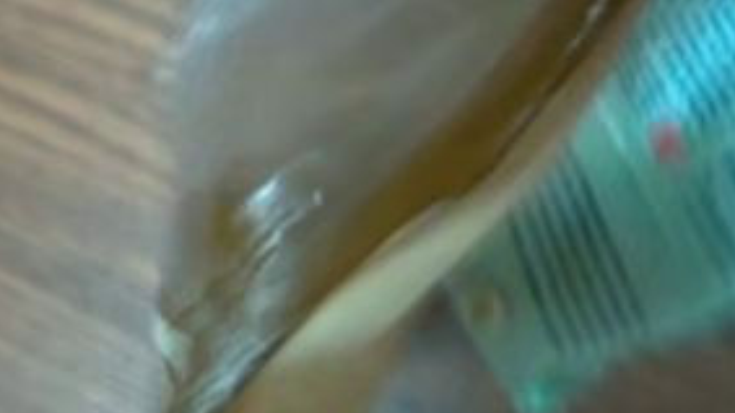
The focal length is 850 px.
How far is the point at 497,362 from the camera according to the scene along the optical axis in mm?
176

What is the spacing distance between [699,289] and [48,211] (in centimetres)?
15.7

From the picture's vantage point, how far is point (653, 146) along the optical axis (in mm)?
163

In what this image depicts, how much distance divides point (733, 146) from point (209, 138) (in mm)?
114

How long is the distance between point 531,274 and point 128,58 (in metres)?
0.109

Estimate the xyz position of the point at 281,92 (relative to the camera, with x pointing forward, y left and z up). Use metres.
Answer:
(0.200, 0.021, 0.027)

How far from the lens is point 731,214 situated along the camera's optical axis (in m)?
0.160

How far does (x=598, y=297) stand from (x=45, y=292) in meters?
0.146

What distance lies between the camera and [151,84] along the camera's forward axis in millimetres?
205

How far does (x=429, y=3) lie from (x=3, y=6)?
0.109 m

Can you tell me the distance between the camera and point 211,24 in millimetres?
199

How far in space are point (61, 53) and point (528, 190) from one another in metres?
0.121

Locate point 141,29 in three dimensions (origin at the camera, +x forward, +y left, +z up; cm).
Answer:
(20.2, 5.6, 4.4)

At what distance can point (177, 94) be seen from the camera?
0.671 feet

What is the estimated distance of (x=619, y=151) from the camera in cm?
16.4

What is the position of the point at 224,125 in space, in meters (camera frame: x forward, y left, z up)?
(0.205, 0.036, 0.020)

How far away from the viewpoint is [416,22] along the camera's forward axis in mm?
191

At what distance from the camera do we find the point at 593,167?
0.541 ft
